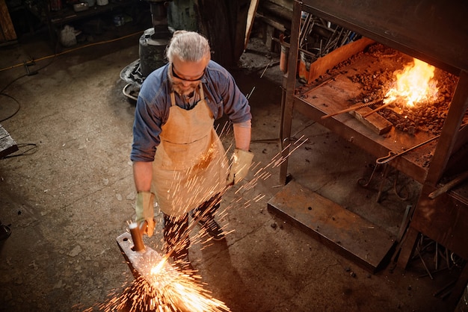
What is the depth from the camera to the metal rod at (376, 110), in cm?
363.7
